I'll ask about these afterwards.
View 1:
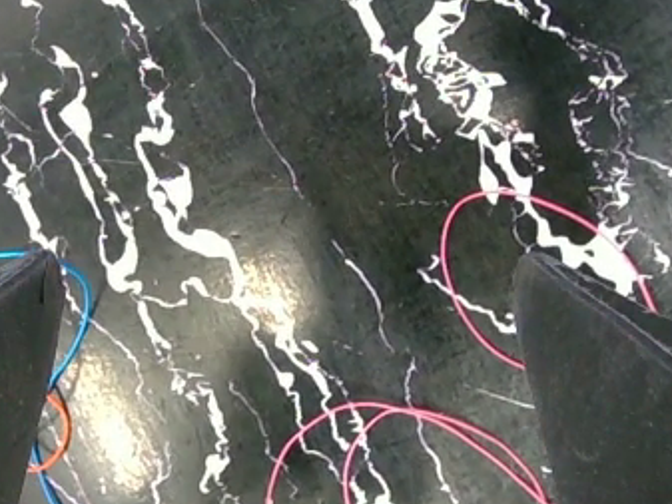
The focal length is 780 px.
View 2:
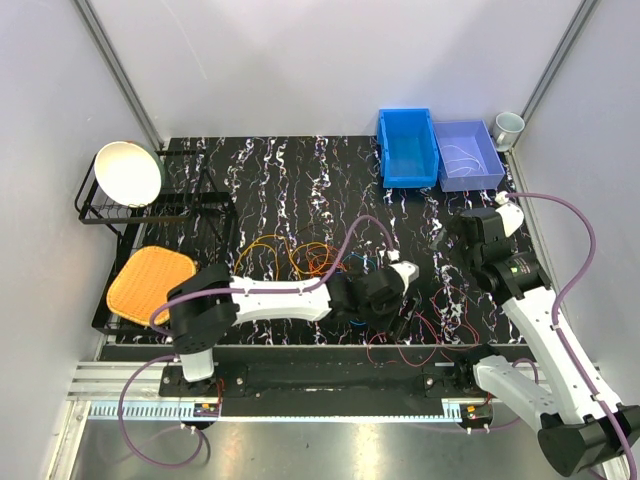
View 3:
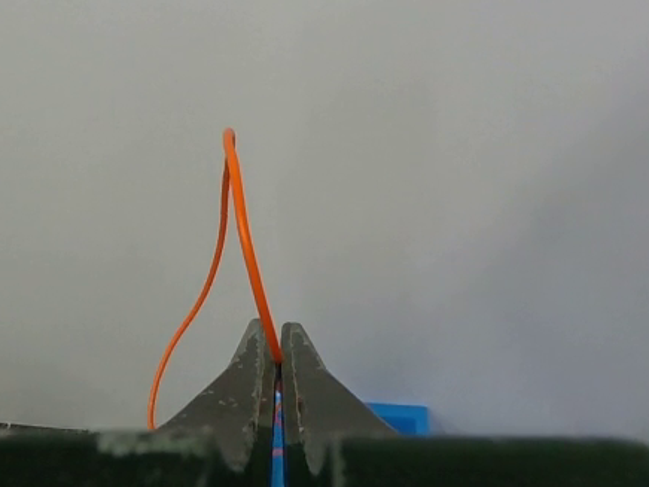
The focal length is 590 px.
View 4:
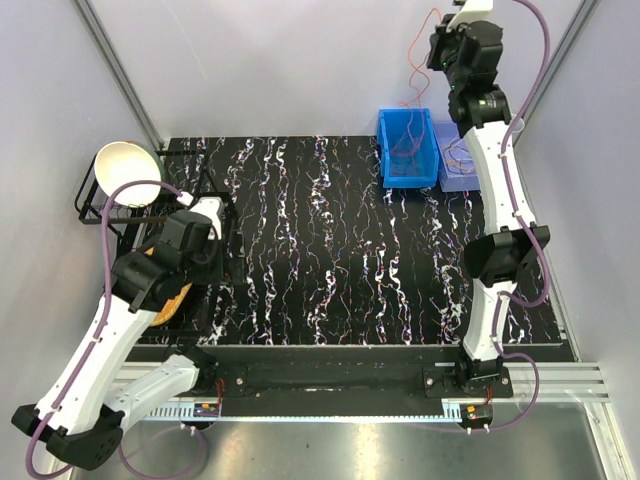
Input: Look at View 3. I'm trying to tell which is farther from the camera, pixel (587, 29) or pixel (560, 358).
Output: Comparing pixel (587, 29) with pixel (560, 358), the object at greater depth is pixel (560, 358).
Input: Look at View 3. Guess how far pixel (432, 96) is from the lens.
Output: In camera coordinates, pixel (432, 96) has a depth of 30.2 cm.
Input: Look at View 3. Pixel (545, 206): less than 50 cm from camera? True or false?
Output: True
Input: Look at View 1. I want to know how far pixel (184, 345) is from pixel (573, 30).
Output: Measured point to point, pixel (184, 345) and pixel (573, 30) are 21.9 cm apart.
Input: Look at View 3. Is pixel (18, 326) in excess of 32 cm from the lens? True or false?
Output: True
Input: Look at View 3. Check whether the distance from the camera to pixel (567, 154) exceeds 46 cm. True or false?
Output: False
